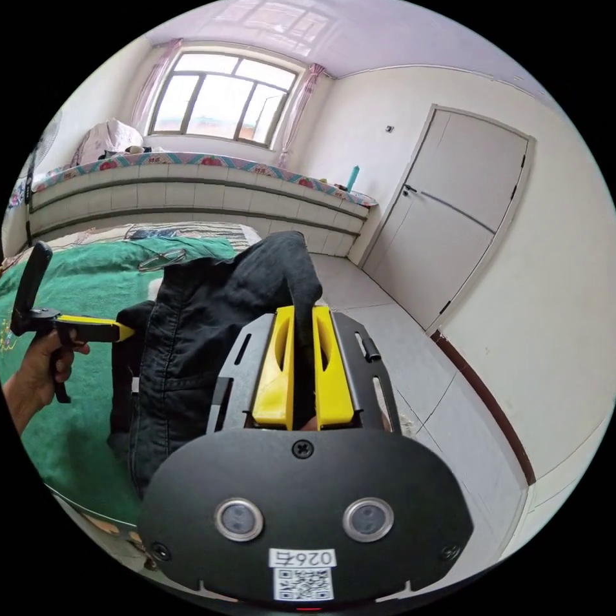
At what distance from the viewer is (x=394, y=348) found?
1.217 m

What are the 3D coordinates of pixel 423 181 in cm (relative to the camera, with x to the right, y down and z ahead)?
(112.5, -123.4, 129.2)

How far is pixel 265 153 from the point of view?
2.403 meters

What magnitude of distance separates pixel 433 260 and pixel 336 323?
1.786m

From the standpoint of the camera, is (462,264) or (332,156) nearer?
(462,264)

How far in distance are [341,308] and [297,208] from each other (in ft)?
3.529

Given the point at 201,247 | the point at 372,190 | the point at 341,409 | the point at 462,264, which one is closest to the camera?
the point at 341,409

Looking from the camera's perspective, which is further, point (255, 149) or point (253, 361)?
point (255, 149)

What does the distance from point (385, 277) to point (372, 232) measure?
0.564 m

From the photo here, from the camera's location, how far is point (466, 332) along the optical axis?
1.207 m

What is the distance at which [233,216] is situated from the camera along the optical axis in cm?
135.8

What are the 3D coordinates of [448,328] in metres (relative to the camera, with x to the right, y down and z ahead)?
(1.286, 0.190, 1.351)

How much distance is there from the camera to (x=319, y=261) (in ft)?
6.484

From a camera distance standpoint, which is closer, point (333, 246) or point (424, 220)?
point (424, 220)

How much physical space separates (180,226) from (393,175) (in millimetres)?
2058

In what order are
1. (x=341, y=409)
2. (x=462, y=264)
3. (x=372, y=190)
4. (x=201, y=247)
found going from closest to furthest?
(x=341, y=409) < (x=201, y=247) < (x=462, y=264) < (x=372, y=190)

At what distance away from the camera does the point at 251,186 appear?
4.096 ft

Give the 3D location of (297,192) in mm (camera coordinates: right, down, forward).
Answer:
(-102, -1084, 1503)

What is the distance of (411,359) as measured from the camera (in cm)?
116.9

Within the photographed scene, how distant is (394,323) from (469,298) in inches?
28.12

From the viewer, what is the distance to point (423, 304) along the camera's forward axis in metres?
1.540

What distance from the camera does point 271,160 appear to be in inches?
99.53

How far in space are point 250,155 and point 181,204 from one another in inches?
85.58
